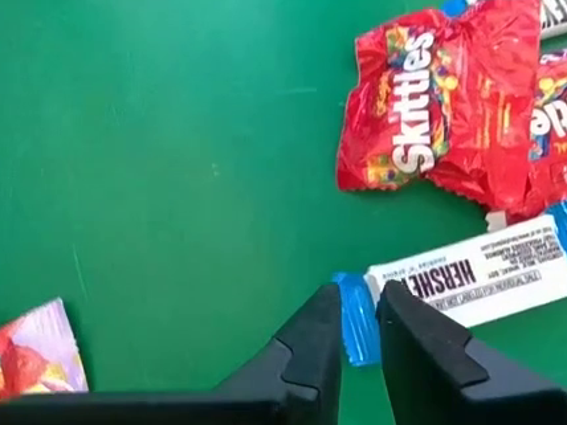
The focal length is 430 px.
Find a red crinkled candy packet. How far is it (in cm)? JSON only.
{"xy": [441, 98], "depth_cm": 15.8}
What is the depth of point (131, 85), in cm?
17.6
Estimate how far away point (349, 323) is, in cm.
14.9
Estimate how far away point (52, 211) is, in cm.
16.1
